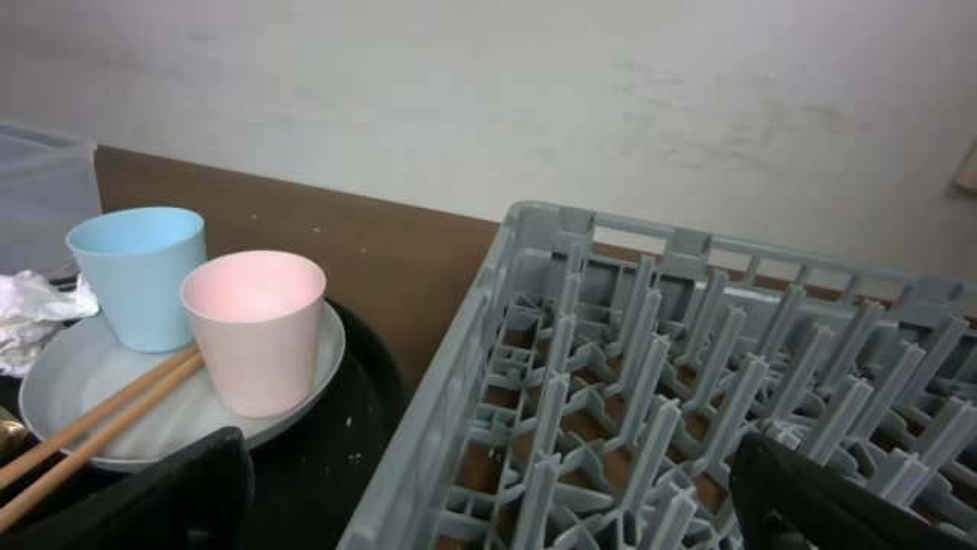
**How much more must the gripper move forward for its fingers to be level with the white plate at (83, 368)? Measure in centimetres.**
Around 19.3 centimetres forward.

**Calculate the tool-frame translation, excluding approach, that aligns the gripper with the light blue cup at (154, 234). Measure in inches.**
In the gripper's own frame, pointing the fingers straight at the light blue cup at (154, 234) calls for a shift of 9.4 inches left and 2.0 inches down.

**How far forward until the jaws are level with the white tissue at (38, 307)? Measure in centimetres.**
I'd say 20.8 centimetres.

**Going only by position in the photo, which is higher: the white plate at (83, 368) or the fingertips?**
The white plate at (83, 368) is higher in the photo.

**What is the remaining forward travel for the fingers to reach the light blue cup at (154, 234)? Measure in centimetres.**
The light blue cup at (154, 234) is 25.9 centimetres ahead.

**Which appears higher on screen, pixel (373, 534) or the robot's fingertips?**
The robot's fingertips are higher in the 2D image.

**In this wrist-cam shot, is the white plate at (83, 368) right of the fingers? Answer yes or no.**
No.

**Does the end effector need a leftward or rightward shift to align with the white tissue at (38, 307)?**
Looks like left.

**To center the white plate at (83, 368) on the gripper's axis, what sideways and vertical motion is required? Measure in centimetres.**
The alignment correction needed for the white plate at (83, 368) in gripper coordinates is 26.4 centimetres left and 11.9 centimetres down.

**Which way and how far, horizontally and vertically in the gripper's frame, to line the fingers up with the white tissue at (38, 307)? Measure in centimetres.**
To center the white tissue at (38, 307) on the tool axis, the gripper moves 29.3 centimetres left and 8.2 centimetres down.

